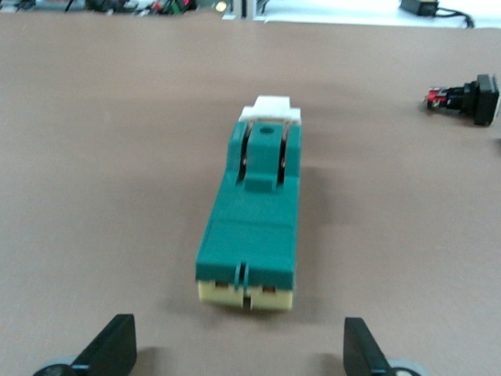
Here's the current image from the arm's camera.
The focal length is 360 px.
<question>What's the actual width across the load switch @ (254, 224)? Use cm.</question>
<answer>4.2 cm</answer>
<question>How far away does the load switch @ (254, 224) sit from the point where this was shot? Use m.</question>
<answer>0.171 m</answer>
